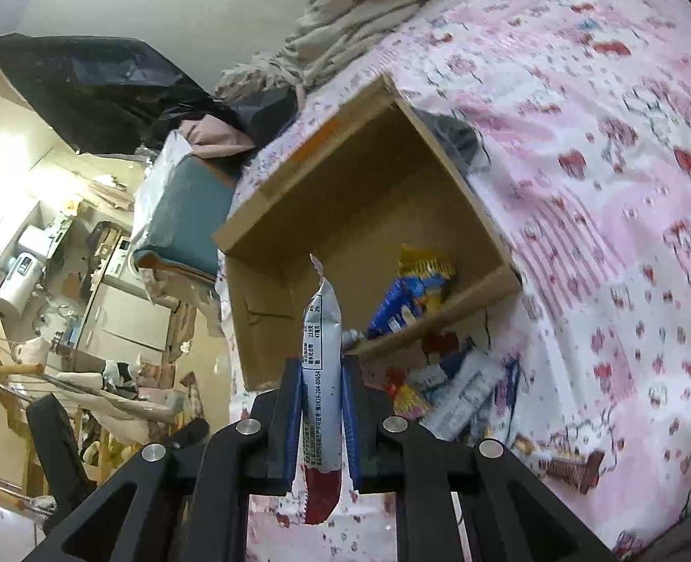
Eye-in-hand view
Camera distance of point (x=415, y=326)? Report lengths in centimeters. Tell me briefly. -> The distance from the camera to point (x=415, y=326) is 21.7 centimeters.
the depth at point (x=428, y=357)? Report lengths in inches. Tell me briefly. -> The range from the camera to point (x=428, y=357) is 11.5 inches.
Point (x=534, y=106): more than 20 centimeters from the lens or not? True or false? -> true
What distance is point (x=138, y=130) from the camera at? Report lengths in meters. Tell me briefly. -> The distance between the lens and point (x=138, y=130) is 0.981 meters.
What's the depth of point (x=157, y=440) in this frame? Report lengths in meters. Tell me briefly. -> From where the picture was taken, point (x=157, y=440) is about 1.301 meters away.
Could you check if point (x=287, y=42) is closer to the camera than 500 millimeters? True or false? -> false
